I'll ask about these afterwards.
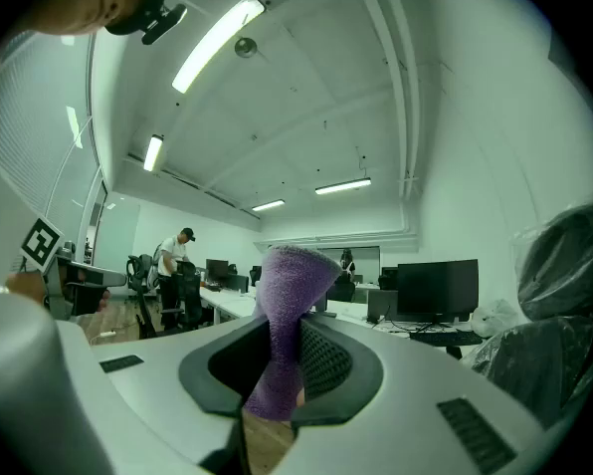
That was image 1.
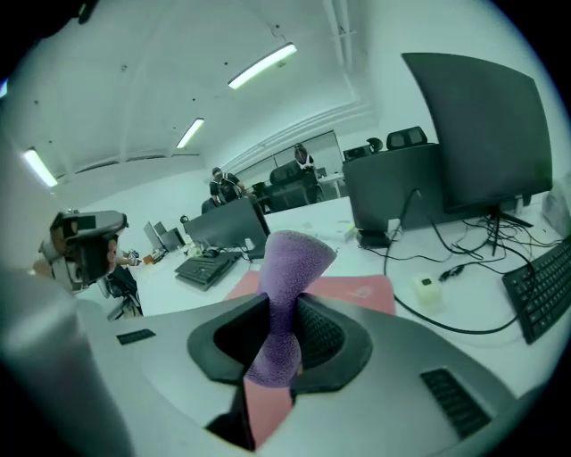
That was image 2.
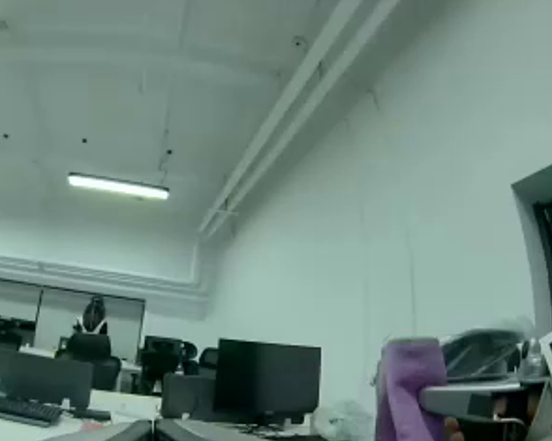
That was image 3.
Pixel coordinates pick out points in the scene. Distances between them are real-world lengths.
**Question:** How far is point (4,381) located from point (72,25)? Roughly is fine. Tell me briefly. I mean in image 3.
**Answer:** roughly 2.8 metres

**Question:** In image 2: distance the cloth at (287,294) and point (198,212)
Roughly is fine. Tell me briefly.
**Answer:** Somewhere around 4.8 metres.

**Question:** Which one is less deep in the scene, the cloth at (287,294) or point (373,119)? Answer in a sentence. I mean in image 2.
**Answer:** The closer one is the cloth at (287,294).

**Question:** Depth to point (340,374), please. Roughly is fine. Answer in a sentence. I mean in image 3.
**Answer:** It's 1.7 metres away.

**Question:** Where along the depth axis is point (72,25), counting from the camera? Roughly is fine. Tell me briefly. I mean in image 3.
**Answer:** Approximately 1.8 metres.

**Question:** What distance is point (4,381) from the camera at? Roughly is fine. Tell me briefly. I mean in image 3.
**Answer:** Looks like 0.8 metres.

